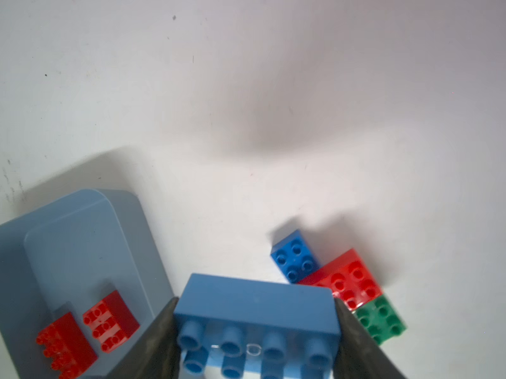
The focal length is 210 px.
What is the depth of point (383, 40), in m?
0.177
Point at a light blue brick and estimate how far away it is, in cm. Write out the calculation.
Position in the image: (258, 305)
Edges: (176, 322), (339, 340)
Apparent size = √((339 - 176)² + (340 - 322)²) = 164 px
Actual size ≈ 6.0 cm
Depth = focal length × actual size / apparent size = 210 × 6.0 / 164 = 7.7 cm
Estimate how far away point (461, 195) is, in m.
0.180
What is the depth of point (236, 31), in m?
0.195
